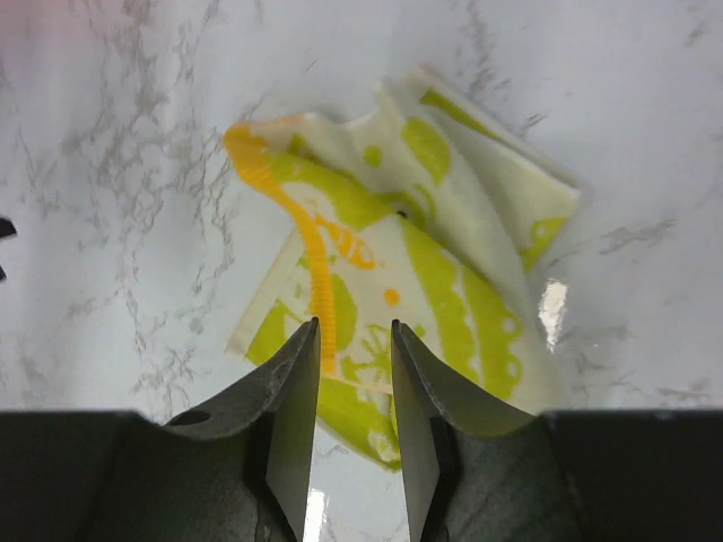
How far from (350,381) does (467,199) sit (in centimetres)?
13.7

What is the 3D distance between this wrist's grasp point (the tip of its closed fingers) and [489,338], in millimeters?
110

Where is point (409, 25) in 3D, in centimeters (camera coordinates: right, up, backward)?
(3.1, 15.4, -27.3)

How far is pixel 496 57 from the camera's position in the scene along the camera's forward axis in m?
0.259

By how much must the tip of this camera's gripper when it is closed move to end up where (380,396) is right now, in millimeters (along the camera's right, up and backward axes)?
(16, -62, -142)

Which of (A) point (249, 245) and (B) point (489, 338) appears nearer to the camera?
(B) point (489, 338)

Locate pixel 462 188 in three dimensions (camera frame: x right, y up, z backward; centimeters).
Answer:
(5.7, 4.7, -24.6)

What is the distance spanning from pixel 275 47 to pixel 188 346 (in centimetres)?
23.4

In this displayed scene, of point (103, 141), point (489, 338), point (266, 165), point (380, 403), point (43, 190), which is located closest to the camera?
point (489, 338)

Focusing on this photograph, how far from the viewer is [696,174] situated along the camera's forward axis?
233 millimetres

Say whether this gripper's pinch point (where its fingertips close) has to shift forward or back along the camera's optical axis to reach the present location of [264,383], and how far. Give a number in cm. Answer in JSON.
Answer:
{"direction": "back", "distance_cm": 5.5}

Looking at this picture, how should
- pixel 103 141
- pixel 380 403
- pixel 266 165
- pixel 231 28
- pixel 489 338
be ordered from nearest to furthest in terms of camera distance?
pixel 489 338 → pixel 266 165 → pixel 380 403 → pixel 231 28 → pixel 103 141

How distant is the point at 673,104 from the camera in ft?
0.766

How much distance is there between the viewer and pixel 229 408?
0.261ft

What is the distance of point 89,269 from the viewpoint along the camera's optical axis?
37.8 centimetres

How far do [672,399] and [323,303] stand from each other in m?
0.214

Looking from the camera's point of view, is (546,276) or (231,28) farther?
(231,28)

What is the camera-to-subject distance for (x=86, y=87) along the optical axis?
0.359m

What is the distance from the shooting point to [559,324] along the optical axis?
263mm

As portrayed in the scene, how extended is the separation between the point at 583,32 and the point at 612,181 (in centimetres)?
8.5

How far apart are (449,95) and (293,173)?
107 mm

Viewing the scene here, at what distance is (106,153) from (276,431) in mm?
366

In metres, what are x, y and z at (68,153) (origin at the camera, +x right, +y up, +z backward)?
(-0.248, 0.102, -0.373)

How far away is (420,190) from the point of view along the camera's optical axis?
0.856 ft

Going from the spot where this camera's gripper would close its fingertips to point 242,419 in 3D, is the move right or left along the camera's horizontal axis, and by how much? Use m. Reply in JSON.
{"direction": "left", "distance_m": 0.018}

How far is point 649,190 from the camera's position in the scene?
24.1 cm

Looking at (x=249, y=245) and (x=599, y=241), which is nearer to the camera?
(x=599, y=241)
